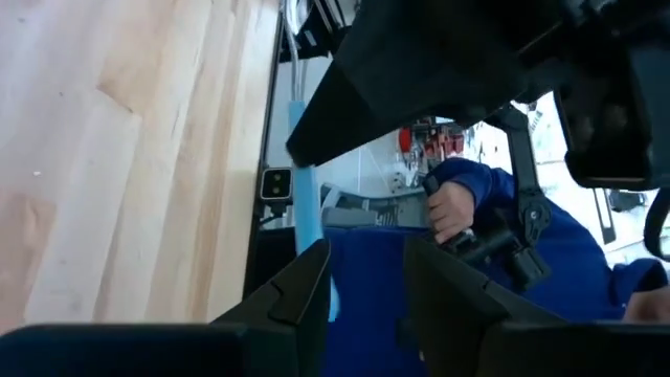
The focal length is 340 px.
Estimate the real-world distance between pixel (211, 42) and pixel (319, 294). Tell me briefly. Answer: Best guess: 39.4 cm.
Between pixel (653, 97) and pixel (69, 22), how far is it? Tell me briefly. Answer: Around 33.5 cm.
Need to know if pixel (40, 257) is further from the camera than pixel (215, 179). Yes or no? Answer: No
Work out how much farther pixel (29, 266) lies from the camera than pixel (653, 97) does. Tell me briefly. Answer: About 10.4 cm further away.
What is the true 3D distance from pixel (40, 257) to pixel (29, 266)? Tell me briefly. Answer: Estimated: 0.8 cm.
quick check: pixel (211, 42) or pixel (319, 294) closer to cam? Answer in a sentence. Answer: Pixel (319, 294) is in front.
